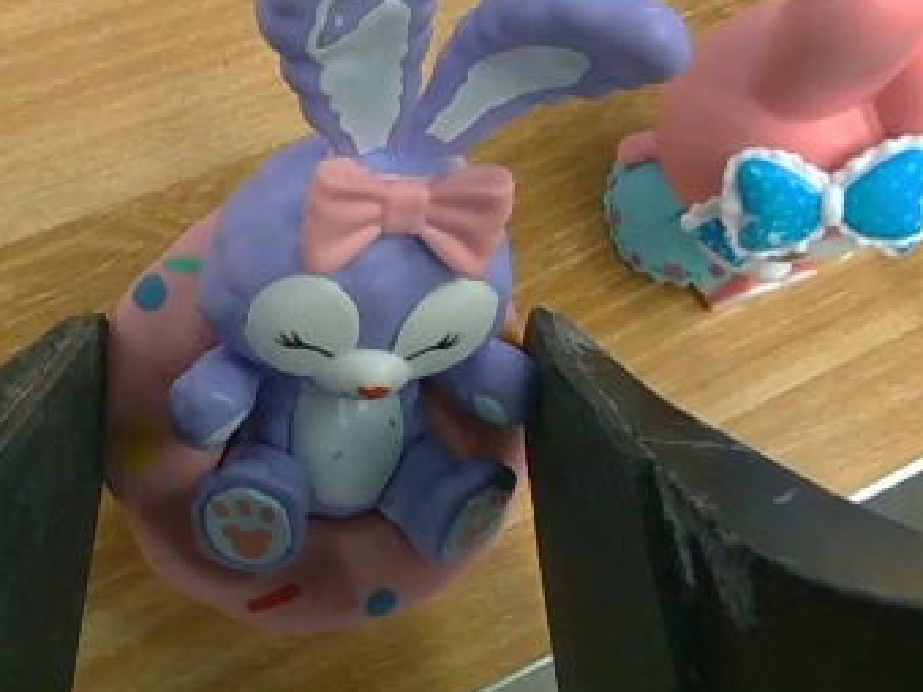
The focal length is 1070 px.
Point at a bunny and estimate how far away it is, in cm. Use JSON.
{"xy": [358, 265], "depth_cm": 11.2}
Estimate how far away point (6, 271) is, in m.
0.178
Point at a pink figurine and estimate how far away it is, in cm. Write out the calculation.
Pixel: (812, 134)
Edge pixels: (737, 17), (884, 253)
Size in pixels = √((884 - 737)² + (253 - 17)²) = 278 px
Physical size ≈ 3.7 cm
Depth = focal length × physical size / size in pixels = 1070 × 3.7 / 278 = 14.2 cm
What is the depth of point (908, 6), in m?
0.120
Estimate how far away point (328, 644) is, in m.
0.156
